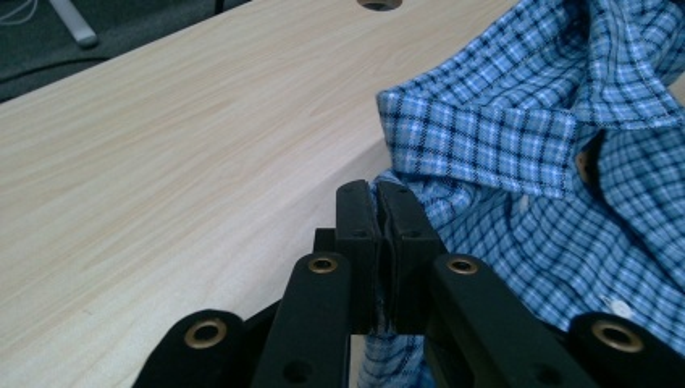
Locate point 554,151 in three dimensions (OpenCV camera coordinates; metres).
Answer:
(0.087, -0.017, 0.141)

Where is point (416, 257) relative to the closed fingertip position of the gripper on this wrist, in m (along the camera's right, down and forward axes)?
(0.006, 0.007, -0.036)

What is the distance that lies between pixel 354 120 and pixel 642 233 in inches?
7.94

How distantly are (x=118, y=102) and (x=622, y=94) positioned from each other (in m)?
0.328

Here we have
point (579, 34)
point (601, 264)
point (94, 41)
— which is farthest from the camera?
point (94, 41)

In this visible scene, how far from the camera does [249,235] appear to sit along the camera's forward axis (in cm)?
21.5

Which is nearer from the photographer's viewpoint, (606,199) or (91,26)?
(606,199)

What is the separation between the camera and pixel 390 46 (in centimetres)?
32.9

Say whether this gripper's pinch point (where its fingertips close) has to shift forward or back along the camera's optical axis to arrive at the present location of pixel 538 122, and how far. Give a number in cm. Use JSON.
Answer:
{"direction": "forward", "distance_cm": 2.6}

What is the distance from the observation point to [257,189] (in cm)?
23.4

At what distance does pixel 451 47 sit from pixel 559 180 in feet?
0.755

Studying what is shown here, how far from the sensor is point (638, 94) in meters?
0.147

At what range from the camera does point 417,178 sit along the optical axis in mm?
140

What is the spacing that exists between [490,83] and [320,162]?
12.2 centimetres

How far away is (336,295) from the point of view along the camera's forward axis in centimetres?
6.3

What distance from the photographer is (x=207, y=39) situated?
33.0 centimetres

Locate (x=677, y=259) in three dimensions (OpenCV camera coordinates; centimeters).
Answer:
(19.8, 3.9, 20.5)

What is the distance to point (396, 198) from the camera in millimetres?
97

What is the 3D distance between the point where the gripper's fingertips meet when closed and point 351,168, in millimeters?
137

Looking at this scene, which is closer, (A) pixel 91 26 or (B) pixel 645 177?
(B) pixel 645 177

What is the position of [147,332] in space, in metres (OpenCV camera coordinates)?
(-0.102, 0.073, 0.183)

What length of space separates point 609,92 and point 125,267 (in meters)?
0.264

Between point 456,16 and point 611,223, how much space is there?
253 millimetres

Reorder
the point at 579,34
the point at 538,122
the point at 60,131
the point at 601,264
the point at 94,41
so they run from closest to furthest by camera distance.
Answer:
1. the point at 538,122
2. the point at 579,34
3. the point at 601,264
4. the point at 60,131
5. the point at 94,41

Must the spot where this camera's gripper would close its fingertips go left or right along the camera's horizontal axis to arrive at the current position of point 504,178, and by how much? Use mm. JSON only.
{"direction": "right", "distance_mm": 53}

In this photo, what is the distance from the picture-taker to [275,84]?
295mm

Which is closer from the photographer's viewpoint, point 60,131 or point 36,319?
point 36,319
